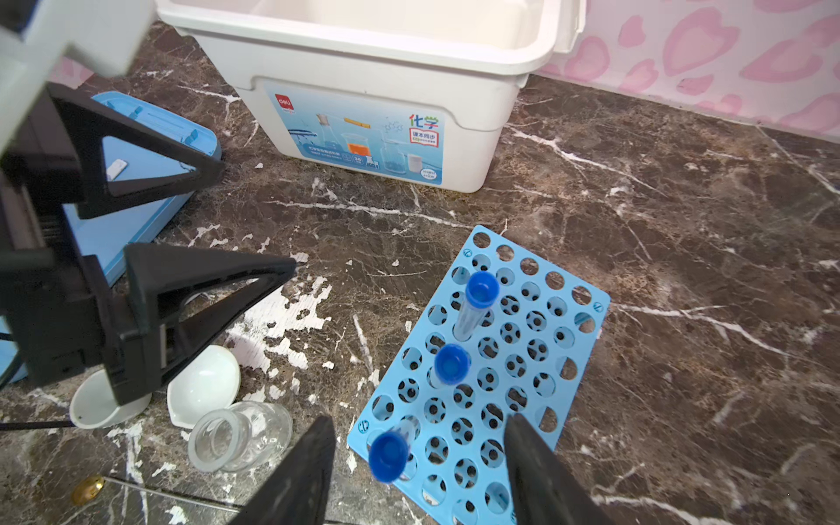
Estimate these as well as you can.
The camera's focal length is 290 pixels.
In the unaltered camera image, is the white cup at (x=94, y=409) to the right or left of the gripper?

Left

Turned upside down by a half turn, would the image show the white cup in its right half?

Yes

